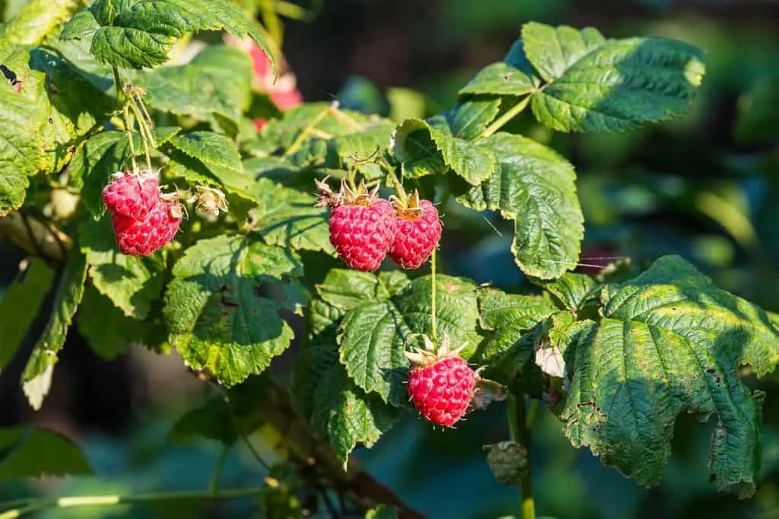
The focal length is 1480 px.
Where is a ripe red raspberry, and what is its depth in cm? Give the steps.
Pixel: (359, 225)
Opposite edges: (323, 183), (379, 265)
Apparent span = √((379 − 323)² + (265 − 183)²) = 99 px
True span ≈ 2.7 cm
Distance from the camera = focal length × true span / apparent span = 1480 × 2.7 / 99 = 40.4 cm
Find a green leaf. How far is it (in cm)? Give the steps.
Pixel: (609, 78)
Opposite edges: (541, 74), (700, 84)
Apparent span = √((700 − 541)² + (84 − 74)²) = 159 px
True span ≈ 4.9 cm
Distance from the camera = focal length × true span / apparent span = 1480 × 4.9 / 159 = 45.6 cm
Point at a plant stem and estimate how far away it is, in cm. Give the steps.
Pixel: (523, 440)
Opposite edges: (519, 397), (529, 517)
Apparent span = √((529 − 519)² + (517 − 397)²) = 120 px
True span ≈ 3.6 cm
Distance from the camera = focal length × true span / apparent span = 1480 × 3.6 / 120 = 44.4 cm
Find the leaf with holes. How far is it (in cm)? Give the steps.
Pixel: (232, 304)
Opposite edges: (208, 370), (254, 240)
Apparent span = √((254 − 208)² + (370 − 240)²) = 138 px
True span ≈ 3.9 cm
Distance from the camera = focal length × true span / apparent span = 1480 × 3.9 / 138 = 41.8 cm
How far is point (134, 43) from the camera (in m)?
0.391
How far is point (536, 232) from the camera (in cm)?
42.0
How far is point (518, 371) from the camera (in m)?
0.417
